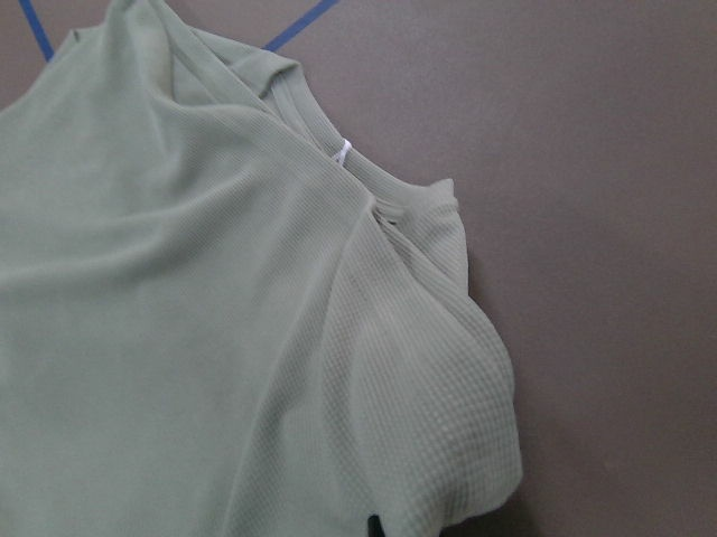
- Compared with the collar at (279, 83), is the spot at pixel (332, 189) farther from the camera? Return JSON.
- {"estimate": false}
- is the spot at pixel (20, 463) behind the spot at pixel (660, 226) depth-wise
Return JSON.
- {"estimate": true}
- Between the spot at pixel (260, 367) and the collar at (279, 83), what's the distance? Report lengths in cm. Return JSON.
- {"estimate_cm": 19.9}
